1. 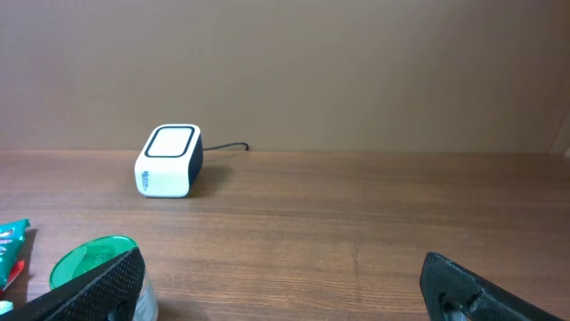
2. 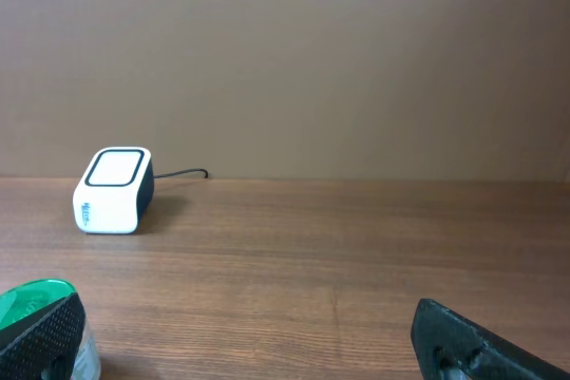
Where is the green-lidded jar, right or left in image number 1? left
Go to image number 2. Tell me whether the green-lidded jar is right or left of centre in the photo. left
